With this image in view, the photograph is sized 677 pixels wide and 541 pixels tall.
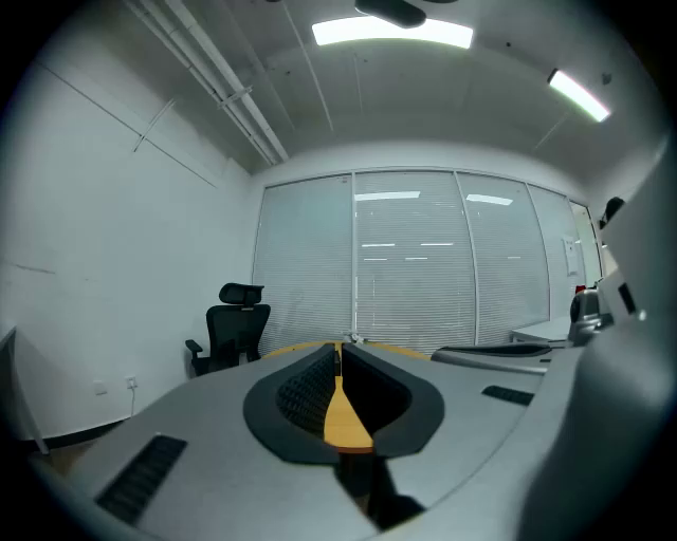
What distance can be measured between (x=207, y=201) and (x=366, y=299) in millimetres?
1654

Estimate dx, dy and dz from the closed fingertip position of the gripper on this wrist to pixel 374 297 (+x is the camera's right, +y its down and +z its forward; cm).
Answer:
(29.0, 16.6, 108.4)

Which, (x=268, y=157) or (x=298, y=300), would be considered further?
(x=268, y=157)

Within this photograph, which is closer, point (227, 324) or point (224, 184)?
point (227, 324)

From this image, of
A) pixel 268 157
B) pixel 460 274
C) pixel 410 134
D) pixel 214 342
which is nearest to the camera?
pixel 214 342

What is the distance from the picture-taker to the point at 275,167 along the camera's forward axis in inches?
61.14

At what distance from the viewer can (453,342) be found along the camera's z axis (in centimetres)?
100.3

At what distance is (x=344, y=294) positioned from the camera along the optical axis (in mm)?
1258

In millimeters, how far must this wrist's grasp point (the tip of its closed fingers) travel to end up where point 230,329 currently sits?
1116

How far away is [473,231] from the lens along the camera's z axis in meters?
1.055

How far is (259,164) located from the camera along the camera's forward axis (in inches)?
63.72

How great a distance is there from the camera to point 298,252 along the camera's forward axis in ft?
4.571

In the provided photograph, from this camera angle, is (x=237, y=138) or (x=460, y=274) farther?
(x=237, y=138)

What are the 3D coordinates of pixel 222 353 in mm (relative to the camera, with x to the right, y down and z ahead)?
(-762, 569, 862)

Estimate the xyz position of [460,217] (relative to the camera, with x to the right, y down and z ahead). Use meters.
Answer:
(1.042, -0.436, 1.101)

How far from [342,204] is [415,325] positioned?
3.849 ft

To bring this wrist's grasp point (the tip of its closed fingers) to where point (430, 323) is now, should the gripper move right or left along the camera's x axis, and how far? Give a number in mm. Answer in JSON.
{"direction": "right", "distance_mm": 702}

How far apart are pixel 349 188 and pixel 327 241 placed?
1.750 ft

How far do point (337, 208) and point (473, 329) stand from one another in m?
1.513

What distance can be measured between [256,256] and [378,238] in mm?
1162

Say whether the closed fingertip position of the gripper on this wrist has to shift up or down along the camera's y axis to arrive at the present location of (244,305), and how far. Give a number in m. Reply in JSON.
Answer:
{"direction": "down", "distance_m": 0.195}

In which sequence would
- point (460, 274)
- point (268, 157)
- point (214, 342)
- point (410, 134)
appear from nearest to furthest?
point (214, 342)
point (460, 274)
point (410, 134)
point (268, 157)

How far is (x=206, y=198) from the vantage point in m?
1.145

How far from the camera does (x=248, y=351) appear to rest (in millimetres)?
992

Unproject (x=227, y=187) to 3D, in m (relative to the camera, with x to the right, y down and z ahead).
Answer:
(-1.140, -0.861, 1.381)

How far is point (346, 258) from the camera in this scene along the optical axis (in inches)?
50.82

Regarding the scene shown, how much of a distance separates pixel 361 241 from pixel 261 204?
1.133 metres
